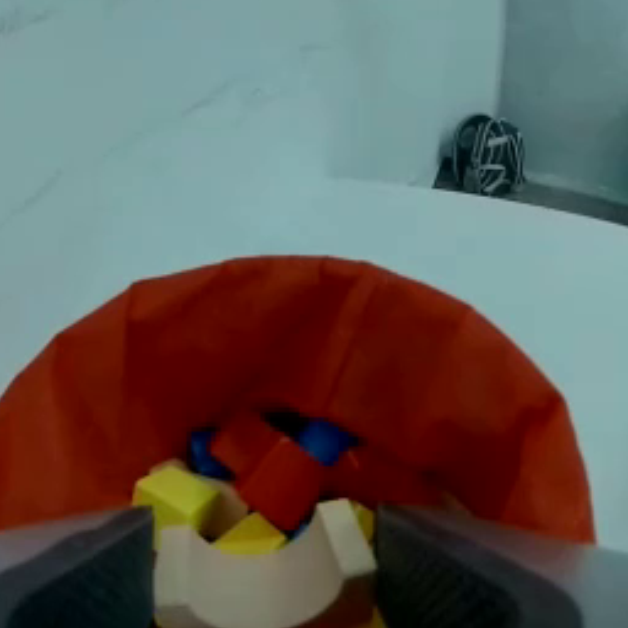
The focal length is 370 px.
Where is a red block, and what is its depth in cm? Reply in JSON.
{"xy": [285, 484], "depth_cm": 14.2}
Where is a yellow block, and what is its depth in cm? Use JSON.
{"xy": [251, 536], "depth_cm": 14.9}
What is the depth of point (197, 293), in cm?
14.8
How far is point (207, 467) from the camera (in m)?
0.18
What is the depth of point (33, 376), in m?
0.12
